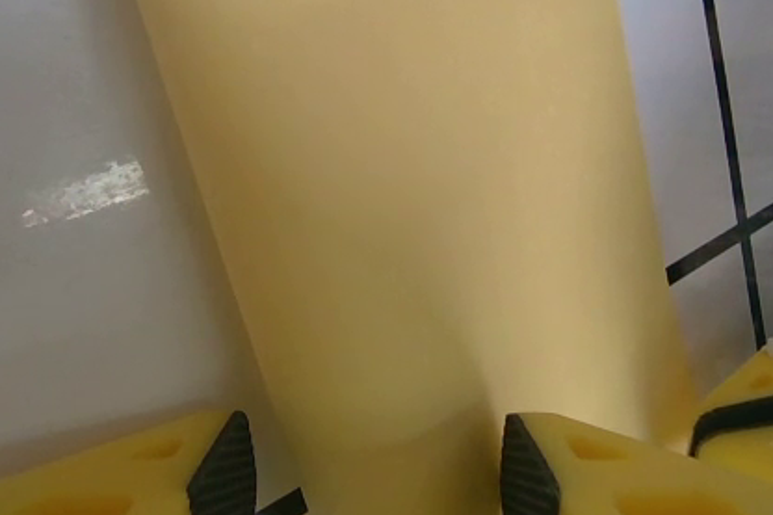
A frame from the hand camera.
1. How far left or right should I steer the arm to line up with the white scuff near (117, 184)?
Left by 3.0 centimeters.
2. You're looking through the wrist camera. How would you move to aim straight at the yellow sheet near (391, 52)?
Right by 0.2 centimeters and up by 4.5 centimeters.
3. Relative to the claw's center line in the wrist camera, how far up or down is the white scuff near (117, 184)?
Up by 3.3 centimeters.
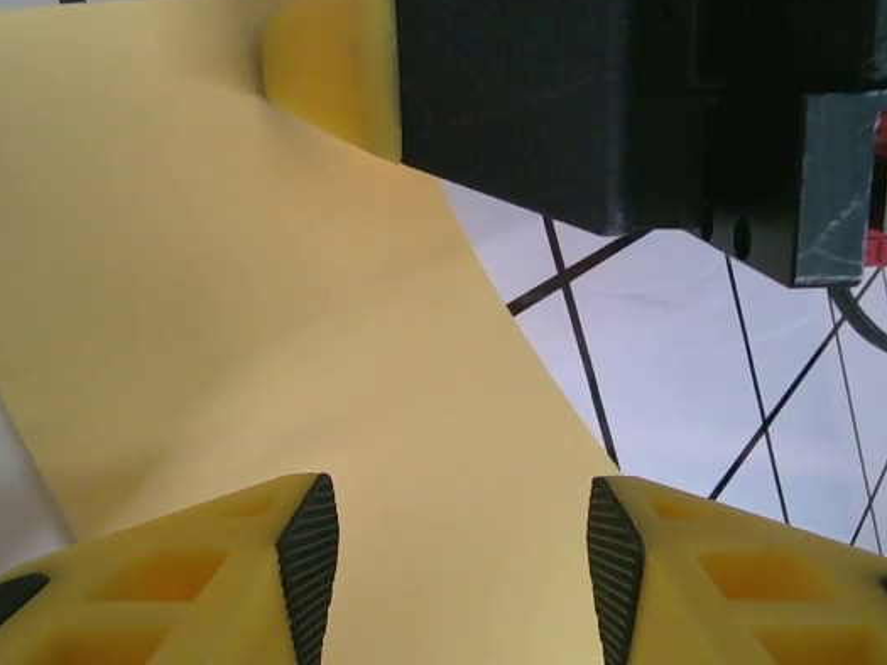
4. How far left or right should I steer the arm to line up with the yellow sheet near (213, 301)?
Left by 4.4 centimeters.
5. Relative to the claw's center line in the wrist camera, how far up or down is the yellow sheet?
Up by 1.5 centimeters.
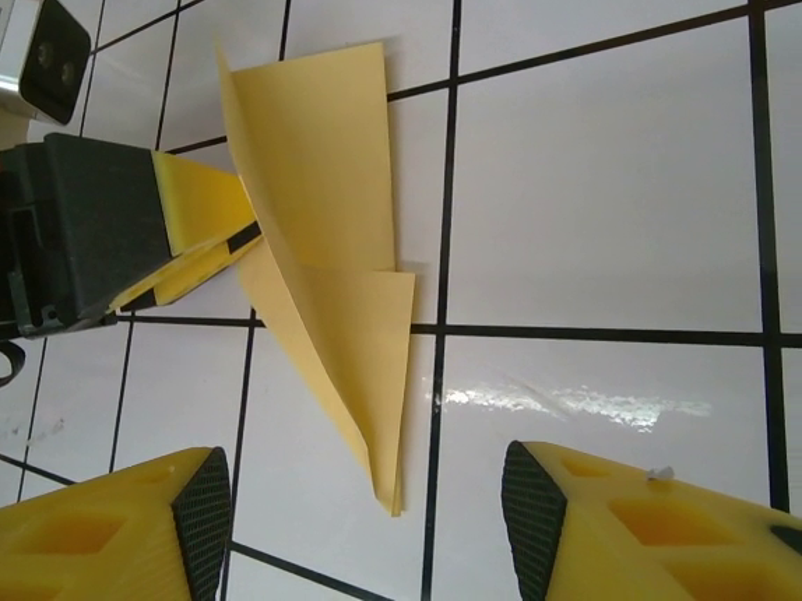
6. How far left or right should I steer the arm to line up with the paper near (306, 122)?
Left by 2.5 centimeters.
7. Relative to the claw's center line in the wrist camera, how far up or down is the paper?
Up by 2.0 centimeters.
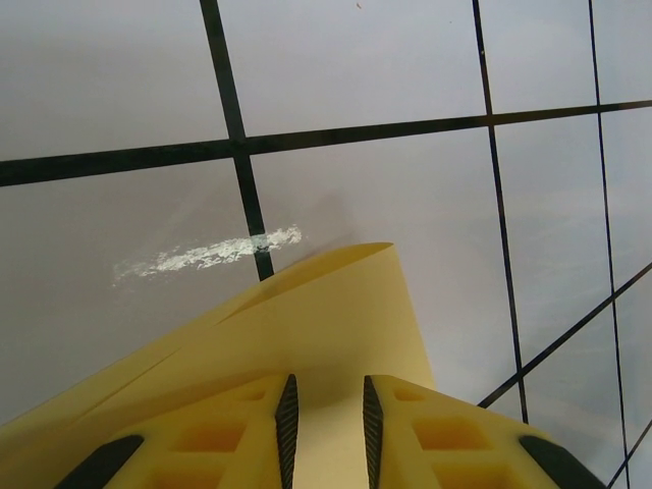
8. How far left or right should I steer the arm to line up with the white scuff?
Left by 2.2 centimeters.
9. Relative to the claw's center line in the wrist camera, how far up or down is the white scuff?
Up by 3.2 centimeters.
